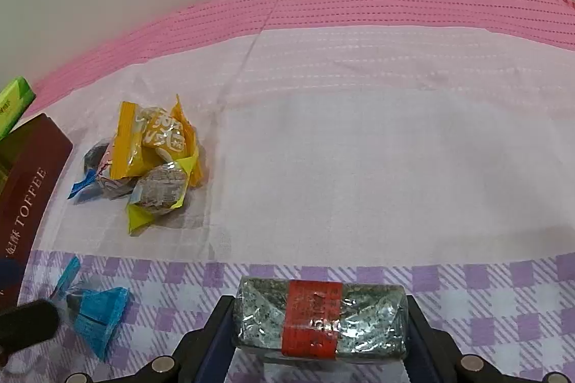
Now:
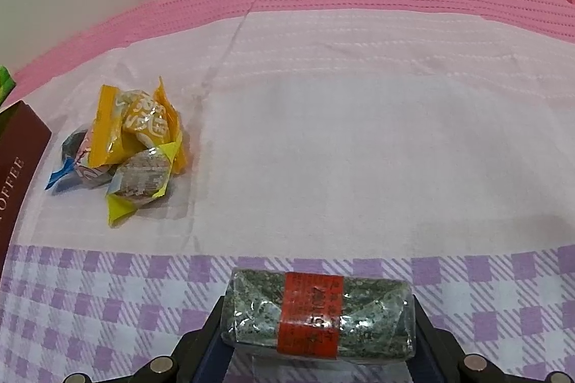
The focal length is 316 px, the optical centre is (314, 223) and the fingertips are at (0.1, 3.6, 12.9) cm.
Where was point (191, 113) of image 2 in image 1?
[206, 129]
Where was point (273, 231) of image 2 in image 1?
[281, 240]
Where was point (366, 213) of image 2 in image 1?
[370, 224]
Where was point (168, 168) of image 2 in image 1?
[185, 181]
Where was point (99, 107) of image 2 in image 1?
[119, 123]
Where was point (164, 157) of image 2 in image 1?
[181, 171]
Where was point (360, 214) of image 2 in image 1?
[363, 224]
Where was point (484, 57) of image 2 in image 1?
[487, 70]
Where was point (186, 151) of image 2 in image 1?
[202, 165]
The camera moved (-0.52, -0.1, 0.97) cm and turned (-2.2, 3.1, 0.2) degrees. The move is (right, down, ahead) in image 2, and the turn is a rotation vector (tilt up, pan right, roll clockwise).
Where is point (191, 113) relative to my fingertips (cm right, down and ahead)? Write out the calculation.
In image 1: (206, 129)
Lens distortion: too large to triangulate
Depth: about 18.8 cm
Right of the camera: about -8.2 cm
Down from the camera: about -7.2 cm
From the fingertips = (right, down, depth) - fingertips = (-8.2, -7.2, 18.8) - (0.1, 3.6, 12.9) = (-8.3, -10.8, 5.9) cm
Between the fingers? no
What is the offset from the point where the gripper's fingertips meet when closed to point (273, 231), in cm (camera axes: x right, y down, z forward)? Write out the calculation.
In image 1: (281, 240)
Lens distortion: small
Without the rotation = (281, 240) rotated by (2.2, -3.1, -0.2) degrees = (264, 228)
Parallax in x = 264 - 273 = -9 px, too small to triangulate
Depth: about 14.4 cm
Right of the camera = (x - centre x) * depth / focal length = (273 - 314) * 14.4 / 316 = -1.9 cm
Down from the camera = (y - centre y) * depth / focal length = (231 - 223) * 14.4 / 316 = 0.4 cm
From the fingertips = (right, down, depth) - fingertips = (-1.9, 0.4, 14.4) - (0.1, 3.6, 12.9) = (-2.0, -3.2, 1.5) cm
Between the fingers? no
